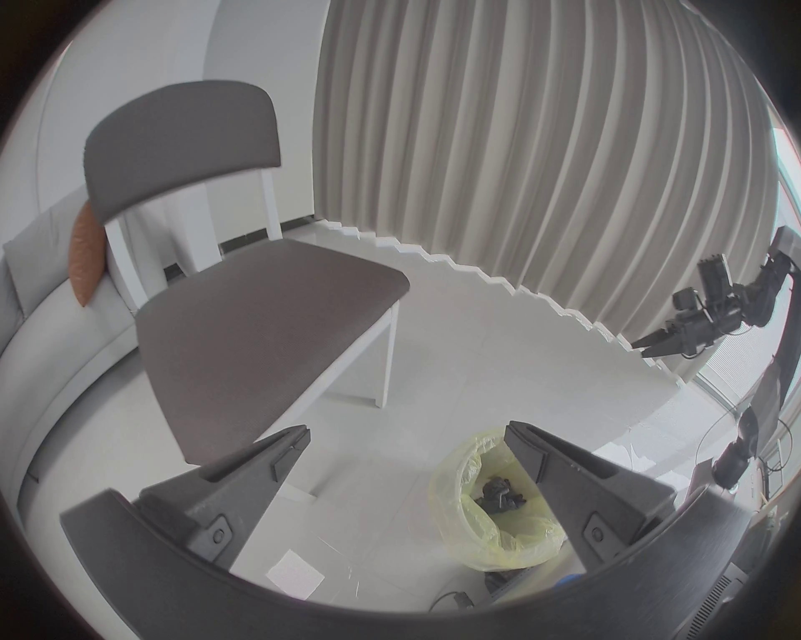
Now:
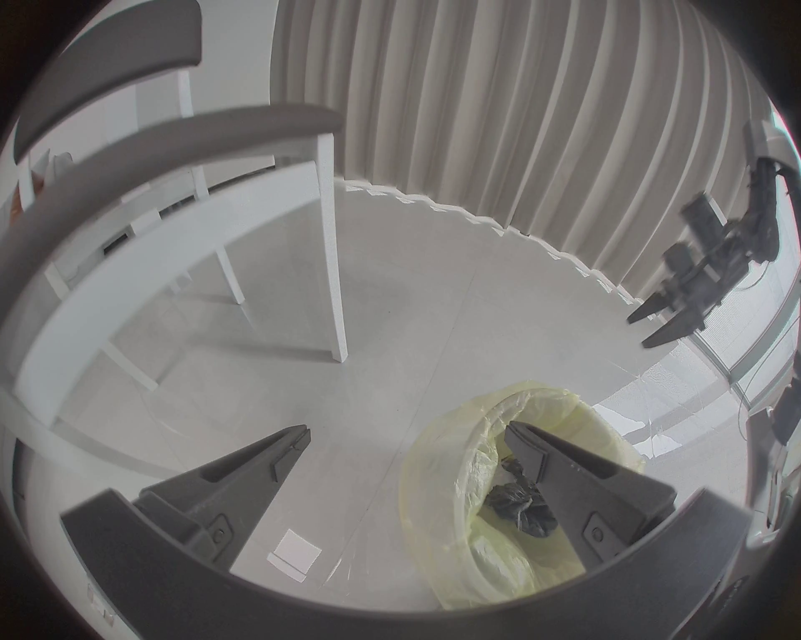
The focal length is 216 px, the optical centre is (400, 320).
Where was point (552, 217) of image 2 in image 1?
[559, 278]
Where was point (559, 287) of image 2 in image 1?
[559, 344]
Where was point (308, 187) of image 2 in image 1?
[385, 318]
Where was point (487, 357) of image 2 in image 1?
[489, 406]
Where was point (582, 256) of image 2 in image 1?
[585, 311]
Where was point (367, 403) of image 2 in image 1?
[400, 437]
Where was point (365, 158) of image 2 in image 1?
[395, 217]
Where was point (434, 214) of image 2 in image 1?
[454, 274]
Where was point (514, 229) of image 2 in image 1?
[525, 288]
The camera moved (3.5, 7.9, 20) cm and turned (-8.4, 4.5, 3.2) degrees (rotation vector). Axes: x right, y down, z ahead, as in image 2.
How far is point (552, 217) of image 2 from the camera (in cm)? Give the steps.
Same point in image 1: (559, 278)
Lens distortion: too large to triangulate
Estimated depth ~ 101.5 cm
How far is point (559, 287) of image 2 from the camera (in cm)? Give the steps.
Same point in image 1: (559, 344)
Lens distortion: too large to triangulate
Estimated depth ~ 83.1 cm
